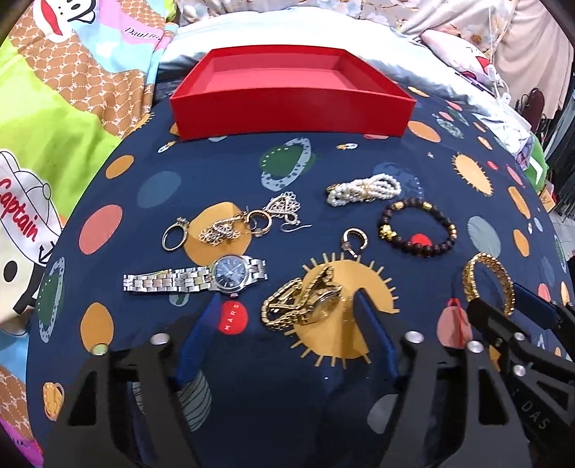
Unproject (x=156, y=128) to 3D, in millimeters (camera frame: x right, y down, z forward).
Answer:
(-153, -123, 215)

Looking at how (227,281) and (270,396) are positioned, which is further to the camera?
(227,281)

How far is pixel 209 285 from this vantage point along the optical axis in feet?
0.40

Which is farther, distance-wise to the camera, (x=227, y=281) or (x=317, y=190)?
(x=317, y=190)

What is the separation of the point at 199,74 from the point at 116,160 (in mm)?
154

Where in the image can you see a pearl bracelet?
[363,189]

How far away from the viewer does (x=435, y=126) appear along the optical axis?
0.25 m

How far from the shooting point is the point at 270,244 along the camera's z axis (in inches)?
5.57

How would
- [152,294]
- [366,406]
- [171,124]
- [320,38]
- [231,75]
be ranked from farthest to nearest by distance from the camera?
[320,38]
[231,75]
[171,124]
[152,294]
[366,406]

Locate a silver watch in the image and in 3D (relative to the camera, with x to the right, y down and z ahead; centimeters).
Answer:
(197,278), at (-5.2, 2.6, 12.3)

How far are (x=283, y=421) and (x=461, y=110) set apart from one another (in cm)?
59.2

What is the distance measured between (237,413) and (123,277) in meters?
0.11

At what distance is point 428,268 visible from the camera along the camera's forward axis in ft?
0.45

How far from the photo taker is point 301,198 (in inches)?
6.36

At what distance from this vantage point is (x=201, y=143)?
19.5 cm

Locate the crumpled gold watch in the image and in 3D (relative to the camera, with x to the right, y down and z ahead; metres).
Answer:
(304, 298), at (0.009, 0.033, 0.113)

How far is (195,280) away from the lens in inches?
4.81

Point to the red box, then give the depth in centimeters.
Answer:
(286, 113), 18.6 centimeters

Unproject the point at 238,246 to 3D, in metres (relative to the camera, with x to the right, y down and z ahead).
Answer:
(-0.030, 0.008, 0.139)

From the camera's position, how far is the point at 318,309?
11.1 cm

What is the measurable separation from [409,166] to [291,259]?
0.15 m
